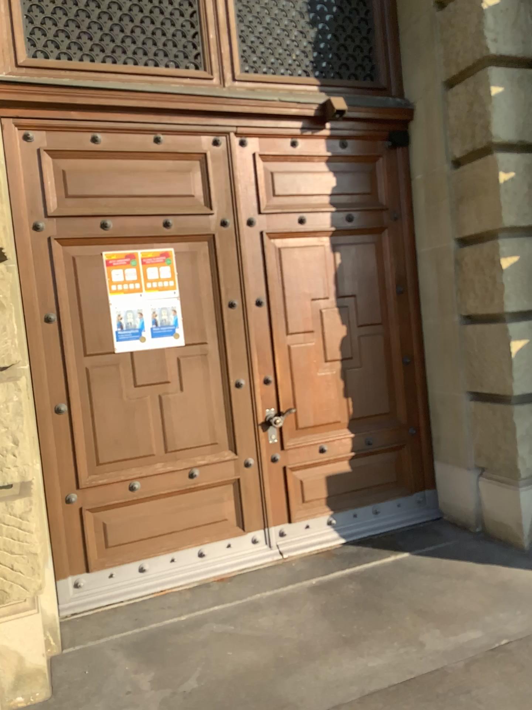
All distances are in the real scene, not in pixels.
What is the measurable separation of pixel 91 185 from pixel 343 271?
1.73 meters

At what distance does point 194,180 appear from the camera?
3656 millimetres

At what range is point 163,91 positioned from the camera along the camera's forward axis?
3541 millimetres

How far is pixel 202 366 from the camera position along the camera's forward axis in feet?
12.1

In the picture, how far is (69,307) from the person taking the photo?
11.1ft

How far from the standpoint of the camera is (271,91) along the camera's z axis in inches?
148

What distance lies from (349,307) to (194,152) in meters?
1.45

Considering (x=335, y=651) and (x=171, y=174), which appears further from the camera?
(x=171, y=174)

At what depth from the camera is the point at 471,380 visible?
3.85 meters

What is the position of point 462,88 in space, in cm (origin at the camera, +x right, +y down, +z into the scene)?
(124, -161, 366)

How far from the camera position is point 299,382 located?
3939mm

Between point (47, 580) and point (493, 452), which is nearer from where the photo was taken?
point (47, 580)

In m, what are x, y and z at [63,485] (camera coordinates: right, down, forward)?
(-1.16, 0.80, 3.38)

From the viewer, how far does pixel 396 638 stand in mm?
2791

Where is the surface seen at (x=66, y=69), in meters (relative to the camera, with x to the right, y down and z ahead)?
(-1.14, -1.59, 3.36)

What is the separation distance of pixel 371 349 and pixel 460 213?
3.54 feet

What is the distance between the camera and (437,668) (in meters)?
2.53

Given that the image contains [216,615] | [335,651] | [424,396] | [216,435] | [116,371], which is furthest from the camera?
[424,396]

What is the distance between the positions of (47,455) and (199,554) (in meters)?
1.14

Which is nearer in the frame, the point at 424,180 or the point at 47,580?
the point at 47,580

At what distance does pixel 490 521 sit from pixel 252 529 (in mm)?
1574

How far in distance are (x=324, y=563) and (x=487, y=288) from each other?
2.00 m

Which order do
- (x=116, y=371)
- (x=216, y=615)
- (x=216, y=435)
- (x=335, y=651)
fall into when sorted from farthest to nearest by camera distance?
(x=216, y=435) > (x=116, y=371) > (x=216, y=615) > (x=335, y=651)
